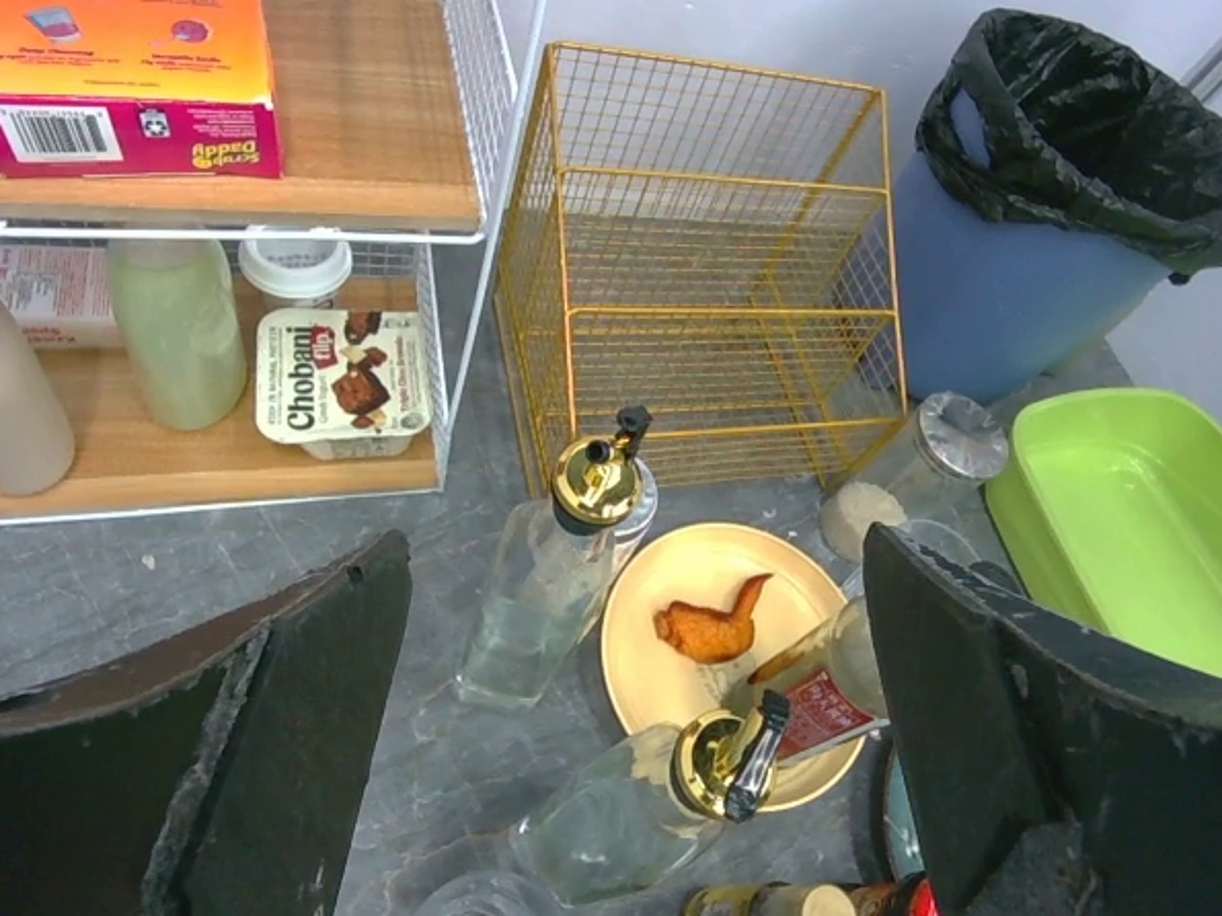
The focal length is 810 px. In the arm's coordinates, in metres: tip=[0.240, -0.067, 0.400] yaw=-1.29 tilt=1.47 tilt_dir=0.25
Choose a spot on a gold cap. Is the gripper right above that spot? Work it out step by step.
Gold cap: at (598, 479)
Where the gripper would land: (450, 841)
Gap right in the picture: about 0.021 m
Gap up in the picture: about 0.091 m
Picture right, in the arm's axes = (cos(yaw), sin(yaw)) = (cos(-1.29), sin(-1.29)) = (0.277, -0.961)
Picture up, in the arm's axes = (-sin(yaw), cos(yaw)) = (0.961, 0.277)
Move = gap right * picture right + gap up * picture up = 0.021 * (0.277, -0.961) + 0.091 * (0.961, 0.277) = (0.093, 0.005) m
Goal = tip + move = (0.240, -0.067) + (0.093, 0.005) = (0.333, -0.062) m
Length of the move = sqrt(0.093^2 + 0.005^2) = 0.093 m
Lined up (within 0.02 m)? 0.093 >= 0.02, so no
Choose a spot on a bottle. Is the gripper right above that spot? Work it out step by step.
Bottle: at (547, 582)
Where the gripper would land: (450, 841)
Gap right in the picture: about 0.016 m
Gap up in the picture: about 0.080 m
Picture right, in the arm's axes = (cos(yaw), sin(yaw)) = (cos(-1.29), sin(-1.29)) = (0.277, -0.961)
Picture up, in the arm's axes = (-sin(yaw), cos(yaw)) = (0.961, 0.277)
Move = gap right * picture right + gap up * picture up = 0.016 * (0.277, -0.961) + 0.080 * (0.961, 0.277) = (0.081, 0.007) m
Goal = tip + move = (0.240, -0.067) + (0.081, 0.007) = (0.321, -0.060) m
Length of the move = sqrt(0.081^2 + 0.007^2) = 0.081 m
Lined up (within 0.02 m)? 0.081 >= 0.02, so no
